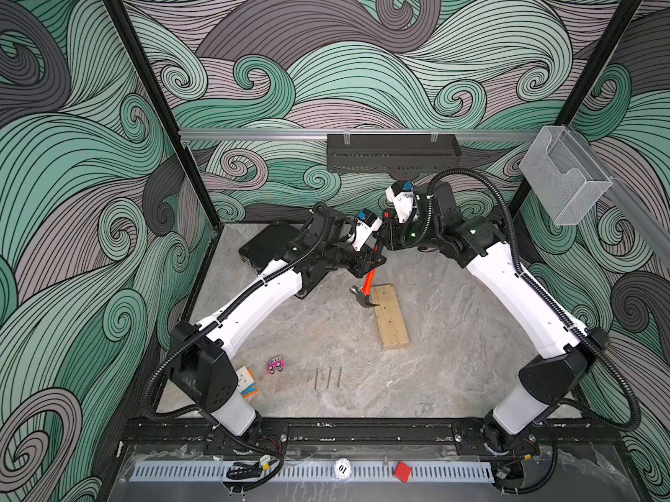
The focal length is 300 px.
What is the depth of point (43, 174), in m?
0.563
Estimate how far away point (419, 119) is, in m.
0.951
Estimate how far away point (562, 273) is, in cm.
95.9
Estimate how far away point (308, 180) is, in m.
1.141
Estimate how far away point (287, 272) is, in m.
0.528
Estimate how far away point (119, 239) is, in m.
0.758
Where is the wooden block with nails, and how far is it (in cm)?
(393, 332), 89.1 cm
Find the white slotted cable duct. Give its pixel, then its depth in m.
(140, 472), 0.711 m
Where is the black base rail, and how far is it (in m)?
(173, 436), 0.764 m
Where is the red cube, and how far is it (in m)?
(403, 472), 0.690 m
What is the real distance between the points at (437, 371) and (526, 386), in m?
0.384
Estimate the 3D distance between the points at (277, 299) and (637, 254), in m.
0.827
